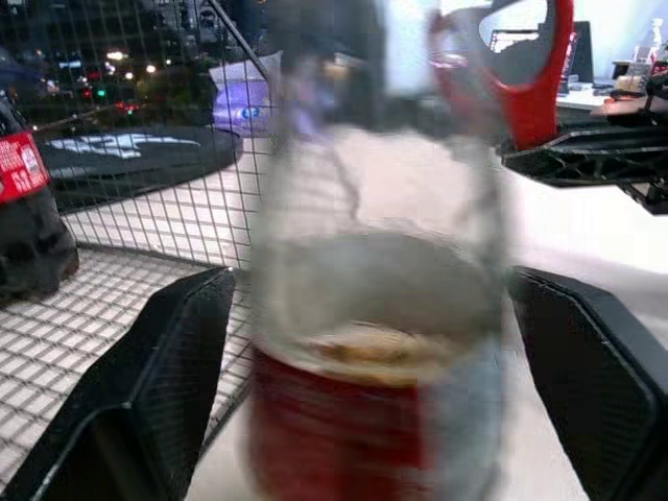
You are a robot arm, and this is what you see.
Prompt: the depth at point (77, 327)?
Response: around 21.9 centimetres

Prompt: How much further from the lens than point (566, 415) is point (75, 340)?
Response: around 13.5 centimetres

Prompt: Does point (639, 123) or point (5, 231) sit farther from the camera?
Response: point (5, 231)

Prompt: How far away does point (52, 258) sit from the point where this was shot?
Response: around 24.4 centimetres

Prompt: Point (75, 340) from point (22, 171), distance?
Response: around 10.2 centimetres

Prompt: Camera-to-point (22, 171) range?
Response: around 22.7 centimetres

